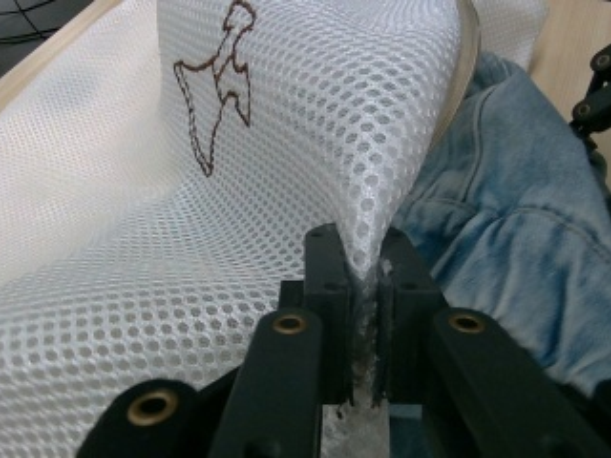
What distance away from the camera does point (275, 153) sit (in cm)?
16.3

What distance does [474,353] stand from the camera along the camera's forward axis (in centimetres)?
6.1

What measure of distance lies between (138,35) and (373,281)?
0.364 metres

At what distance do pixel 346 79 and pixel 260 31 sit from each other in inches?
2.48

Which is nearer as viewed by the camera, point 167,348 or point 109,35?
point 167,348

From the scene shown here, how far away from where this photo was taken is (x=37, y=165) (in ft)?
0.973

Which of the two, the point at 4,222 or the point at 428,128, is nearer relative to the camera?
the point at 428,128

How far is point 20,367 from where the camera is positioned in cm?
10.4

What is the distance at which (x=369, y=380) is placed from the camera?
88mm

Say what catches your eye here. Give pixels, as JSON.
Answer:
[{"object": "white mesh bag", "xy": [104, 191]}, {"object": "crumpled blue denim garment", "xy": [524, 237]}]

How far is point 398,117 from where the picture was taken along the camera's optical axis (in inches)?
4.32

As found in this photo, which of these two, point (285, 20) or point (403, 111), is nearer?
point (403, 111)

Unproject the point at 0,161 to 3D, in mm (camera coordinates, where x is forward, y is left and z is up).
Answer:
(302, 217, 49)

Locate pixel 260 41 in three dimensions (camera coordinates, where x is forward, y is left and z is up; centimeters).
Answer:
(16.6, 1.8, 7.5)

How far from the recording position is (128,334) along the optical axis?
11.3cm

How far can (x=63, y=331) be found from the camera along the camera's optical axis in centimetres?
11.3

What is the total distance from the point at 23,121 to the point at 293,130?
28.1 centimetres

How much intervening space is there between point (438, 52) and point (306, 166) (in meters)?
0.056
